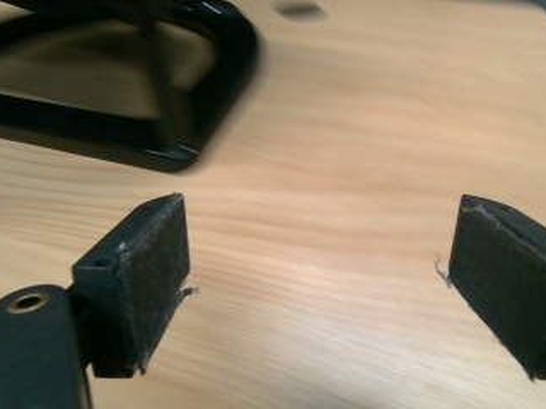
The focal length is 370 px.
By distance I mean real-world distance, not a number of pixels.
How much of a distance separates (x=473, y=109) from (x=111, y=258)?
0.841 feet

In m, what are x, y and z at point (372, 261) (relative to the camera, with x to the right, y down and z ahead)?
(0.045, 0.026, 0.167)

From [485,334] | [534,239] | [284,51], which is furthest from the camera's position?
[284,51]

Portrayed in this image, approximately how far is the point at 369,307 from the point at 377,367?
24 millimetres

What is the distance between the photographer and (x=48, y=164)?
219 millimetres

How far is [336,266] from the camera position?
16.6 centimetres

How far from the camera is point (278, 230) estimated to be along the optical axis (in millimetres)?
181

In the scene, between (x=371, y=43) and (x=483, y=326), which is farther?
(x=371, y=43)

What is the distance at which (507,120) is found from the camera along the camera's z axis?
239 mm

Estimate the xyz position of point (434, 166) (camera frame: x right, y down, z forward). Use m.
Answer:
(0.093, -0.022, 0.210)

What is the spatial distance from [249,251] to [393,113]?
145 mm

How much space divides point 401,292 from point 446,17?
0.322 metres

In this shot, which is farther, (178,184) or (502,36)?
(502,36)

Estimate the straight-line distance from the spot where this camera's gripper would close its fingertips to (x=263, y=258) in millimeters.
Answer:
64

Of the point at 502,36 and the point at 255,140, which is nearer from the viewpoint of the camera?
the point at 255,140

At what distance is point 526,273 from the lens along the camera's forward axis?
70 mm

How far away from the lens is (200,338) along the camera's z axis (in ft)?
0.478

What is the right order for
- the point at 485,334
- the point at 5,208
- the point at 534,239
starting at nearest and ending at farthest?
the point at 534,239 < the point at 485,334 < the point at 5,208

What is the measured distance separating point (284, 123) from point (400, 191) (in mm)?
89

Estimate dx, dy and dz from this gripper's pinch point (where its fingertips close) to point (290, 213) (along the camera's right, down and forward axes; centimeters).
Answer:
(-0.5, -0.2, 7.6)

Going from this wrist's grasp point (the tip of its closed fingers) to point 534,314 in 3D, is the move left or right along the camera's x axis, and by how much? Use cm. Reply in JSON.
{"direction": "right", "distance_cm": 3.6}

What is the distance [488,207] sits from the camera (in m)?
0.085

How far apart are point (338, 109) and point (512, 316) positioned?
0.646 feet

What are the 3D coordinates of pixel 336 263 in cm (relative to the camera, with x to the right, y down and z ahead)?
(2.9, 2.7, 16.7)

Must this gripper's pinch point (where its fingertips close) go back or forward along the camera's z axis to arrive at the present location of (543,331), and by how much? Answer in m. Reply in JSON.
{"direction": "back", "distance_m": 0.046}

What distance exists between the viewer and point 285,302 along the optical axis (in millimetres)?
155

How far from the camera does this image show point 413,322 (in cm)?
14.7
